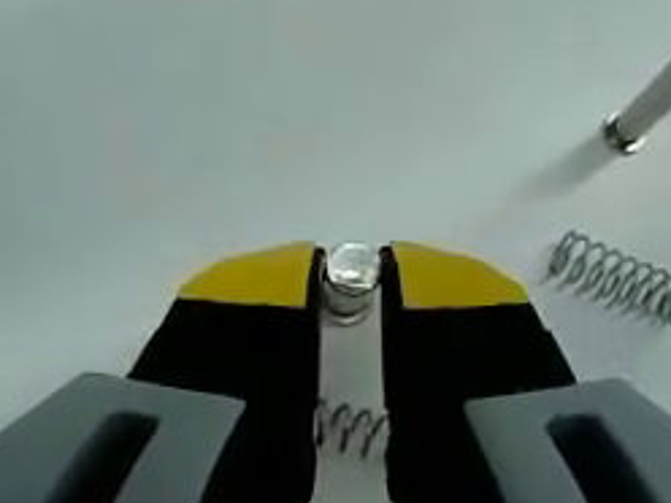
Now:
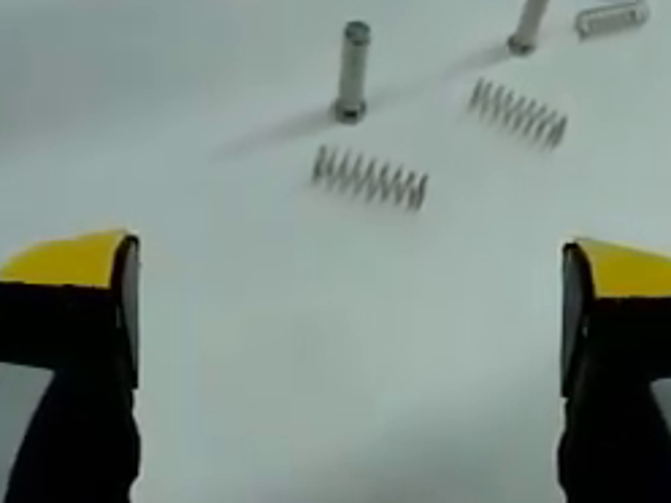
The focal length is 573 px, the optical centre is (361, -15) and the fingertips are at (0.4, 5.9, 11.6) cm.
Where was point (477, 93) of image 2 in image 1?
[561, 251]
